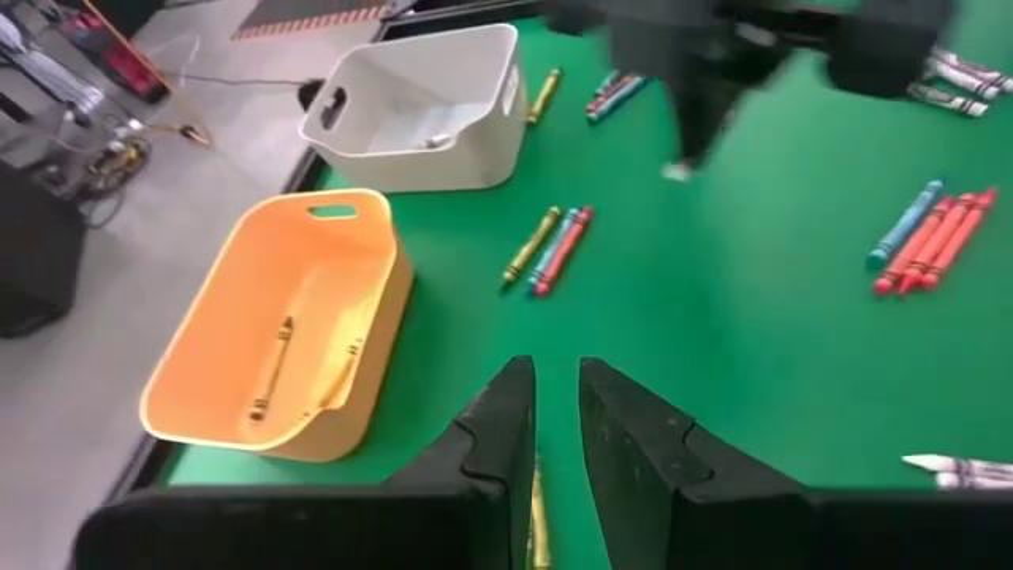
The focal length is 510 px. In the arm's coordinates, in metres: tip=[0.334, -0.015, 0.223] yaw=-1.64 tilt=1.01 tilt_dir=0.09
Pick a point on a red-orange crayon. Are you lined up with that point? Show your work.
Red-orange crayon: pixel (884, 284)
Going straight down, the gripper lands at: (633, 556)
Error right in the picture ≈ 0.177 m
Error up in the picture ≈ 0.144 m
Picture right, in the arm's axes = (cos(yaw), sin(yaw)) = (cos(-1.64), sin(-1.64)) = (-0.069, -0.998)
Picture up, in the arm's axes = (-sin(yaw), cos(yaw)) = (0.998, -0.069)
Move = error right · picture right + error up · picture up = 0.177 · (-0.069, -0.998) + 0.144 · (0.998, -0.069) = (0.131, -0.187) m
Target = tip + move = (0.334, -0.015) + (0.131, -0.187) = (0.465, -0.202) m
Length of the move = √(0.131² + (-0.187)²) = 0.228 m
Lined up (within 0.02 m)? 0.228 ≥ 0.02, so no
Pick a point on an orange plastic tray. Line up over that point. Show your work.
Orange plastic tray: pixel (311, 269)
Going straight down, the gripper lands at: (633, 556)
Error right in the picture ≈ -0.258 m
Error up in the picture ≈ 0.247 m
Picture right, in the arm's axes = (cos(yaw), sin(yaw)) = (cos(-1.64), sin(-1.64)) = (-0.069, -0.998)
Picture up, in the arm's axes = (-sin(yaw), cos(yaw)) = (0.998, -0.069)
Move = error right · picture right + error up · picture up = -0.258 · (-0.069, -0.998) + 0.247 · (0.998, -0.069) = (0.264, 0.240) m
Target = tip + move = (0.334, -0.015) + (0.264, 0.240) = (0.598, 0.225) m
Length of the move = √(0.264² + 0.240²) = 0.357 m
Lined up before the move (within 0.02 m)? 0.357 ≥ 0.02, so no
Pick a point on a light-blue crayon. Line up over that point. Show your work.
Light-blue crayon: pixel (895, 238)
Going straight down, the gripper lands at: (633, 556)
Error right in the picture ≈ 0.196 m
Error up in the picture ≈ 0.176 m
Picture right, in the arm's axes = (cos(yaw), sin(yaw)) = (cos(-1.64), sin(-1.64)) = (-0.069, -0.998)
Picture up, in the arm's axes = (-sin(yaw), cos(yaw)) = (0.998, -0.069)
Move = error right · picture right + error up · picture up = 0.196 · (-0.069, -0.998) + 0.176 · (0.998, -0.069) = (0.162, -0.208) m
Target = tip + move = (0.334, -0.015) + (0.162, -0.208) = (0.496, -0.223) m
Length of the move = √(0.162² + (-0.208)²) = 0.264 m
Lined up before the move (within 0.02 m)? 0.264 ≥ 0.02, so no
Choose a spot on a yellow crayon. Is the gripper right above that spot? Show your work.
Yellow crayon: pixel (550, 219)
Going straight down, the gripper lands at: (633, 556)
Error right in the picture ≈ -0.033 m
Error up in the picture ≈ 0.252 m
Picture right, in the arm's axes = (cos(yaw), sin(yaw)) = (cos(-1.64), sin(-1.64)) = (-0.069, -0.998)
Picture up, in the arm's axes = (-sin(yaw), cos(yaw)) = (0.998, -0.069)
Move = error right · picture right + error up · picture up = -0.033 · (-0.069, -0.998) + 0.252 · (0.998, -0.069) = (0.254, 0.016) m
Target = tip + move = (0.334, -0.015) + (0.254, 0.016) = (0.588, 0.001) m
Length of the move = √(0.254² + 0.016²) = 0.255 m
Lined up (within 0.02 m)? 0.255 ≥ 0.02, so no
